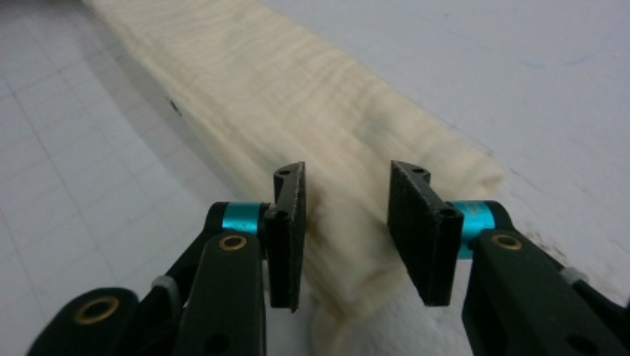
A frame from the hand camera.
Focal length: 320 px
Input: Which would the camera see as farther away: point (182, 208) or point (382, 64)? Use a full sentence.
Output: Checking point (182, 208) against point (382, 64), the farther from the camera turns out to be point (382, 64).
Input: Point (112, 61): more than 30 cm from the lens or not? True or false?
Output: false
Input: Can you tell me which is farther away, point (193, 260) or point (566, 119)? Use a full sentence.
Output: Comparing how far point (193, 260) and point (566, 119) are from the camera, the farther is point (566, 119).
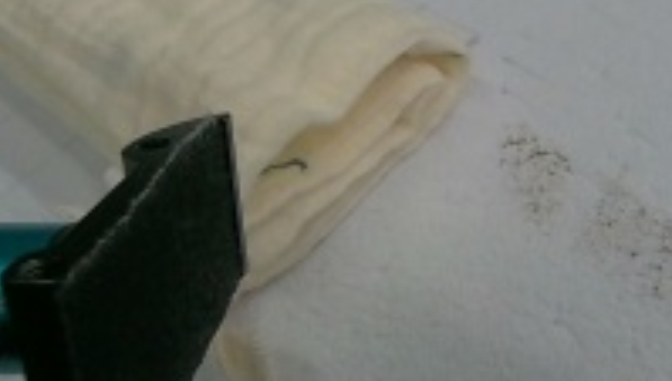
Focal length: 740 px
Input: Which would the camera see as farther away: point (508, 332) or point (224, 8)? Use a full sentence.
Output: Checking point (508, 332) against point (224, 8), the farther from the camera turns out to be point (224, 8).
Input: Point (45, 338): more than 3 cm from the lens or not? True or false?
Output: true
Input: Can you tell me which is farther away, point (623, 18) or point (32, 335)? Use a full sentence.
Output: Comparing how far point (623, 18) and point (32, 335) are from the camera, the farther is point (623, 18).
